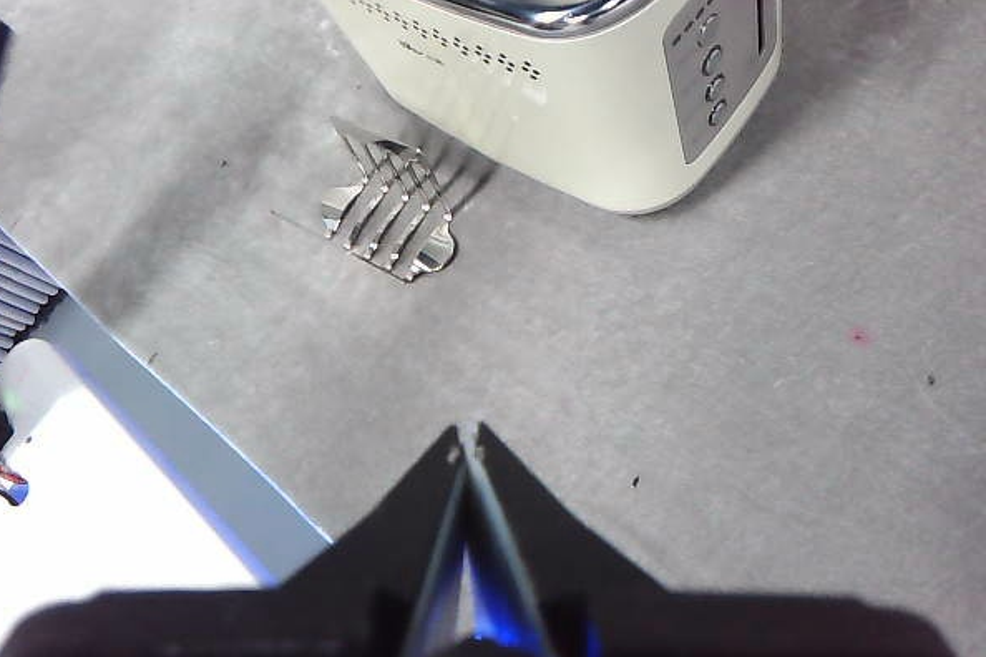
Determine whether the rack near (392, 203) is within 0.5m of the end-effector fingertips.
yes
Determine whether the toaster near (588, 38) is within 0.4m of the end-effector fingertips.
yes
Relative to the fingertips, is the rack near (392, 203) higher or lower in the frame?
higher
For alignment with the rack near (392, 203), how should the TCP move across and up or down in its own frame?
left by 0.051m; down by 0.050m
